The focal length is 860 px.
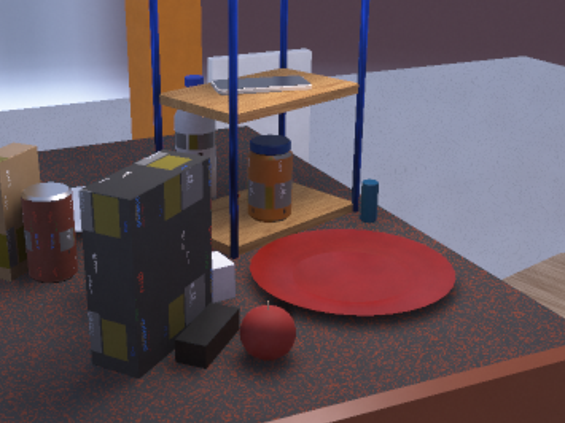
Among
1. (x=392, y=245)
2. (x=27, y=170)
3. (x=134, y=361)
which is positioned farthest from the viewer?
(x=392, y=245)

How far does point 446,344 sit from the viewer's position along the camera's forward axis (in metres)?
1.000

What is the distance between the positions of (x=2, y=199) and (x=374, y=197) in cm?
55.6

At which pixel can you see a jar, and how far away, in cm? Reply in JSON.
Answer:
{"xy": [269, 178], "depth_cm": 126.9}

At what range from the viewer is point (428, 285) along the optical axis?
1118 millimetres

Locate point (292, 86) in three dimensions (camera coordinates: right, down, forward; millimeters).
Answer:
(14, -182, 1264)

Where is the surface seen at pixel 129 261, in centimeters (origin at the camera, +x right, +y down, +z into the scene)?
(-15.5, 5.1, 86.5)

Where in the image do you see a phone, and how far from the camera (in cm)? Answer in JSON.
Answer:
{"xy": [263, 85], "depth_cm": 126.7}

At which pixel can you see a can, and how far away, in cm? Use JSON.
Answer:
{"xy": [50, 232], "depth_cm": 109.6}

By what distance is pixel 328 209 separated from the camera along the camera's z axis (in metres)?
1.358

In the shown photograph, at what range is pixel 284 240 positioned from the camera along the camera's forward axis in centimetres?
123.6

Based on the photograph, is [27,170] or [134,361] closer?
[134,361]

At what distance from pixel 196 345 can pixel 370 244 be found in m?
0.393

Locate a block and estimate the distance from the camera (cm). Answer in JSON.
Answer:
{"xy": [207, 336], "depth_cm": 94.6}

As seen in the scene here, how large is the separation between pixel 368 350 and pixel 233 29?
0.435 meters

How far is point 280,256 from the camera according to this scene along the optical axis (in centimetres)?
119.3

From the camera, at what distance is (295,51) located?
8.615 feet

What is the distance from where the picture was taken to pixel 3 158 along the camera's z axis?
1.085m

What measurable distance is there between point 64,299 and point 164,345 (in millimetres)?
201

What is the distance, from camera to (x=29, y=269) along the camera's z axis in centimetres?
113.0
